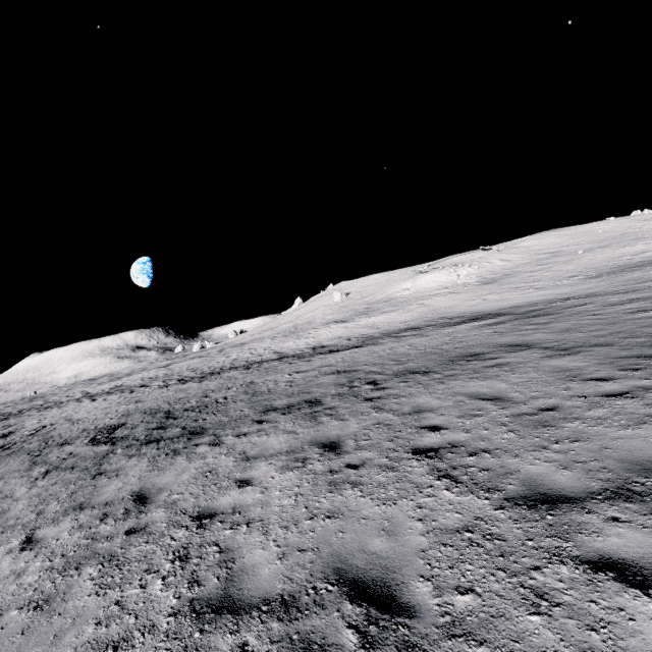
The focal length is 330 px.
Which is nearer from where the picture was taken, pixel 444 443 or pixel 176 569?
pixel 176 569

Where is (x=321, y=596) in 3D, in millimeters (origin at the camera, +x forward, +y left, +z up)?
(3508, 49, -2910)

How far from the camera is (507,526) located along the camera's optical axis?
3850 mm

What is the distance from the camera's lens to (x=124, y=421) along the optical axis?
54.8ft

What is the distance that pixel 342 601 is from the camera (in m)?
3.38

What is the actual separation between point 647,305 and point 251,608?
18623 mm

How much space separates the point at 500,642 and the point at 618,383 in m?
6.69

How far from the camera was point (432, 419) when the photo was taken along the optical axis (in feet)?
24.7

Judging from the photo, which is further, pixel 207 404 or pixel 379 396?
pixel 207 404

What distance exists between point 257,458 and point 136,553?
9.68 ft

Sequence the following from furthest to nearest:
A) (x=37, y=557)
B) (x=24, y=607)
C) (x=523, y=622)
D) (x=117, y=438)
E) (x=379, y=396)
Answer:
1. (x=117, y=438)
2. (x=379, y=396)
3. (x=37, y=557)
4. (x=24, y=607)
5. (x=523, y=622)

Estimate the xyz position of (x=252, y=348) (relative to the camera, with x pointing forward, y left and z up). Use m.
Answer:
(43.94, 9.95, -3.09)

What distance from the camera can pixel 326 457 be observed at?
6.86m

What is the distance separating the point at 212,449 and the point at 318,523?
5342 mm

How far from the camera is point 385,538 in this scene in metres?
4.13

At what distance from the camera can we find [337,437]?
7812 millimetres

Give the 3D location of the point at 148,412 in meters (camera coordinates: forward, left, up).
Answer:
(17.75, 9.68, -4.69)

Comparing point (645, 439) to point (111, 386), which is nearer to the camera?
point (645, 439)

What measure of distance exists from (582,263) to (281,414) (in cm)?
4123

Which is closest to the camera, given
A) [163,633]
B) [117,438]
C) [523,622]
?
[523,622]

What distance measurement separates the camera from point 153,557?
491 centimetres

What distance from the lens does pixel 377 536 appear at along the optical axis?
13.8 feet

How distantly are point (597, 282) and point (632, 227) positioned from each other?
3621 centimetres
